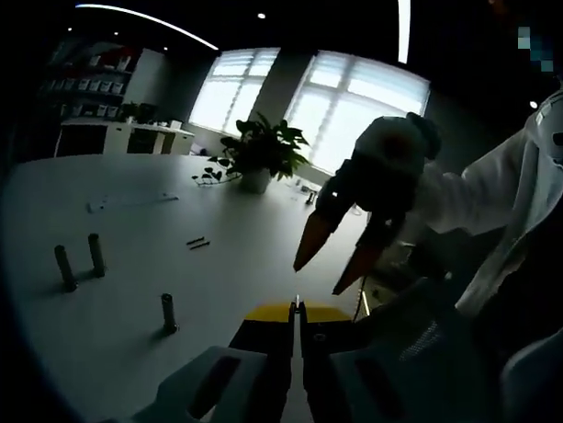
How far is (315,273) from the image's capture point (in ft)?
1.473

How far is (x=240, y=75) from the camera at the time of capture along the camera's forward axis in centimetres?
309.2

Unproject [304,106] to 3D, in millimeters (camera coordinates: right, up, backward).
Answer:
(318, 1554, -2560)

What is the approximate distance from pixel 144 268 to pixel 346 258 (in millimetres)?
552

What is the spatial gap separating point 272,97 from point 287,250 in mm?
2900

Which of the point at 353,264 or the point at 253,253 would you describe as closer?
the point at 353,264

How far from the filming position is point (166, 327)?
0.188m

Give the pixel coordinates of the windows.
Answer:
(354,112)

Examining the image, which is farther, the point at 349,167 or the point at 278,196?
the point at 278,196

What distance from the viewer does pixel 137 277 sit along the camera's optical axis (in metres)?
0.237

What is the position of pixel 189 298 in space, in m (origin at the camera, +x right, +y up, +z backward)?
(-0.143, -0.131, -0.253)

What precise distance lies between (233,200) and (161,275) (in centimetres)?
47.6

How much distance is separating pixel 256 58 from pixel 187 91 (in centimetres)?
205.5

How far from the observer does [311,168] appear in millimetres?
2596

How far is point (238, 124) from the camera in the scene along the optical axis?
2.782 ft

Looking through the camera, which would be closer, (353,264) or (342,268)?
(353,264)

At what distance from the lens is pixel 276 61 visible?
2593 mm

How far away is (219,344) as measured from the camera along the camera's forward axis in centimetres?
20.2
